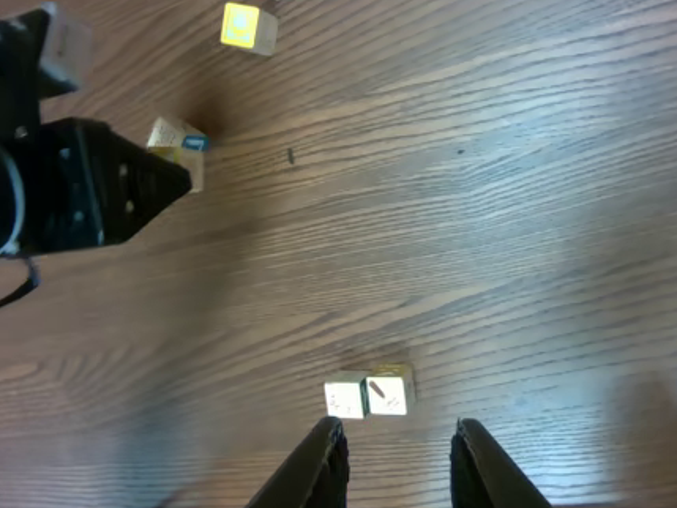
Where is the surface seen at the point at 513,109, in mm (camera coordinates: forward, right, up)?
(353, 125, 103)

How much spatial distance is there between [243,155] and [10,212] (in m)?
0.220

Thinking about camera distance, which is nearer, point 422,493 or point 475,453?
point 475,453

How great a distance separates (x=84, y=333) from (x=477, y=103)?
45.5 centimetres

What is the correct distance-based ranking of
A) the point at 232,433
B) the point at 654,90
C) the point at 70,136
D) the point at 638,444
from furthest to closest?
the point at 232,433 > the point at 638,444 > the point at 654,90 > the point at 70,136

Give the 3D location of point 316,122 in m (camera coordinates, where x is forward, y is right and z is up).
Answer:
(0.417, -0.016, 0.106)

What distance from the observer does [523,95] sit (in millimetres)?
349

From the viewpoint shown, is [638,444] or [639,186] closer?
[639,186]

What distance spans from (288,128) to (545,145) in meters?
0.205

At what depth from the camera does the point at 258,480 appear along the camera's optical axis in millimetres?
499

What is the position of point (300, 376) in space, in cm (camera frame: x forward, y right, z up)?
(46.2, -3.2, -10.9)

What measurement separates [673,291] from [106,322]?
51.4 centimetres

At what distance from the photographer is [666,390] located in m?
0.338

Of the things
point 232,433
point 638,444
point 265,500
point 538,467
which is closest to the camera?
point 265,500

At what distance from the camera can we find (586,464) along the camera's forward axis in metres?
0.369

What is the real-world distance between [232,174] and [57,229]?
19.6 cm

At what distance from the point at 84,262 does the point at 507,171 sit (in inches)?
16.70

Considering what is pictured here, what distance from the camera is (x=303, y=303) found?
448 mm

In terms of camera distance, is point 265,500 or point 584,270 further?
point 584,270

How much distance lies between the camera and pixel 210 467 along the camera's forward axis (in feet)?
1.710

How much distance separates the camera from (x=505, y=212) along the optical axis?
0.366m

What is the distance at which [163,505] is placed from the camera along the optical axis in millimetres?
556

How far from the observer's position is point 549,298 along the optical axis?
1.190 feet
